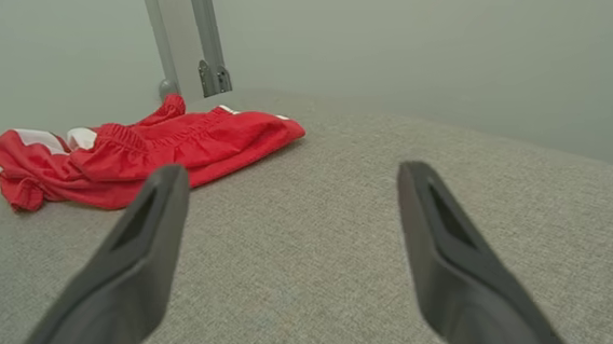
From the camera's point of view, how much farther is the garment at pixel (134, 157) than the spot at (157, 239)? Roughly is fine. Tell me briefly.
329 mm behind.
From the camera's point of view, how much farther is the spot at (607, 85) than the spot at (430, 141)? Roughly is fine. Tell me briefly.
172 mm behind.
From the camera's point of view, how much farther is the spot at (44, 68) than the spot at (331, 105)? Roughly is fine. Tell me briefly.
268 mm behind.
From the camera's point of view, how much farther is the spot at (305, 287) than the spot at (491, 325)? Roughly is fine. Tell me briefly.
240 mm behind.
